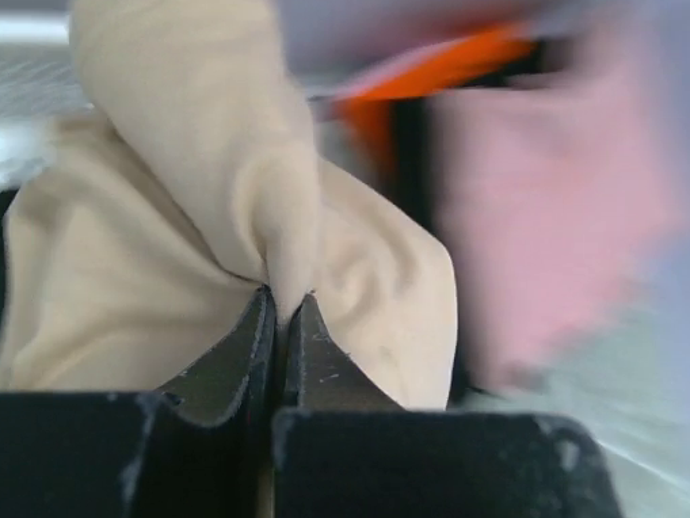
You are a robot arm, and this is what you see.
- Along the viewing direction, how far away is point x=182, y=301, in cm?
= 14.8
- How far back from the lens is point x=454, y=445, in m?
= 0.033
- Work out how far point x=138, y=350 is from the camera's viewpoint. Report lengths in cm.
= 14.6
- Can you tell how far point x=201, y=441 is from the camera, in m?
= 0.045
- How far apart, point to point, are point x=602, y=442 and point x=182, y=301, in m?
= 0.497
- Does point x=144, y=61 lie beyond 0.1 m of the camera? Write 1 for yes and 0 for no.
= 1
